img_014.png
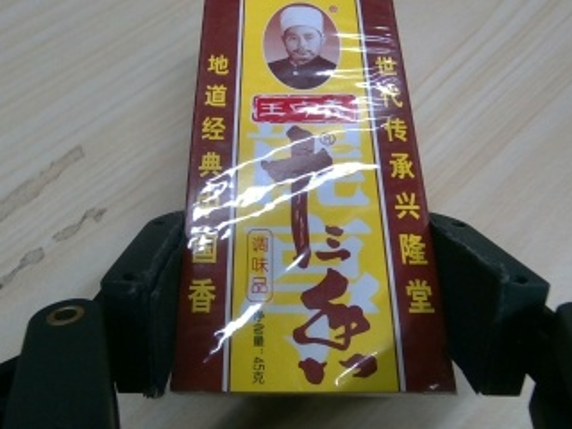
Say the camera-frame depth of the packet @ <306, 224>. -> 0.082 meters.
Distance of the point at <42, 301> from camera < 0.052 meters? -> No.
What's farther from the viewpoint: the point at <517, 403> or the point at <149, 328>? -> The point at <517, 403>.
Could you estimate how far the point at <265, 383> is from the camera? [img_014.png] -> 0.070 meters.
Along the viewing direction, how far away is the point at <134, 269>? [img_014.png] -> 0.066 meters.
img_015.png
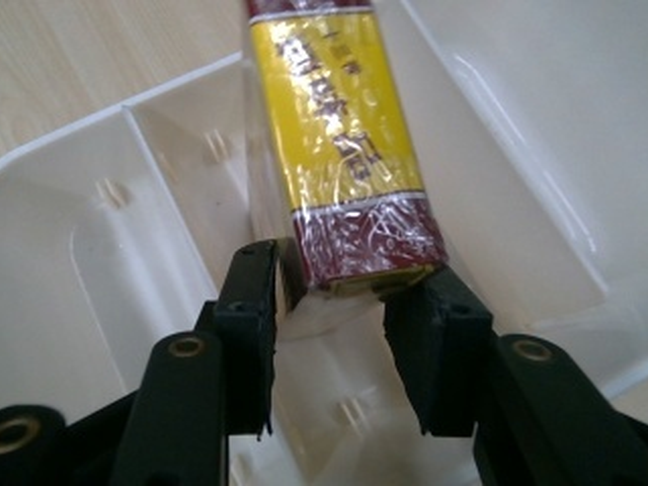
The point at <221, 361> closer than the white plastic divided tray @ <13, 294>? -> Yes.
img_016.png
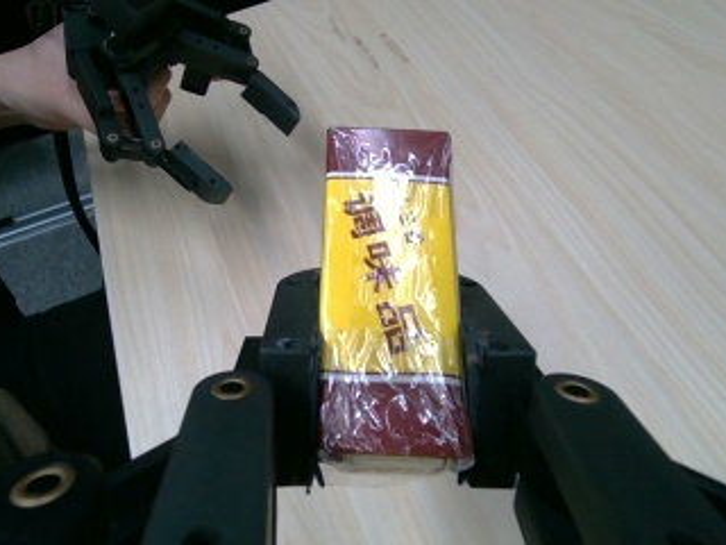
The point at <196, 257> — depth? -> 0.338 meters.
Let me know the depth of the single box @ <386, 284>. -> 0.087 meters.
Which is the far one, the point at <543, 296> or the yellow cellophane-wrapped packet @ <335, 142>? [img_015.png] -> The point at <543, 296>.
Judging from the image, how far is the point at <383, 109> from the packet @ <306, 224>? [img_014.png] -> 0.035 meters.
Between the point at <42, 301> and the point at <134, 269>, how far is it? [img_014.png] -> 0.076 meters.
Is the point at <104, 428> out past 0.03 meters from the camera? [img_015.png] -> Yes.
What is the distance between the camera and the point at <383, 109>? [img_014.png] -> 0.094 meters.
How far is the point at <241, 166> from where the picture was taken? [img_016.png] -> 0.382 meters.
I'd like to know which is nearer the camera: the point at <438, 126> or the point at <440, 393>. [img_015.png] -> The point at <440, 393>.
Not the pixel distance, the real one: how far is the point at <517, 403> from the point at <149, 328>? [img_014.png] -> 0.089 meters.
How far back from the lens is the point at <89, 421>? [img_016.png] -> 0.388 meters.
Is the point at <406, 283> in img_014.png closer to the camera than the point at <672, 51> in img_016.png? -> Yes.
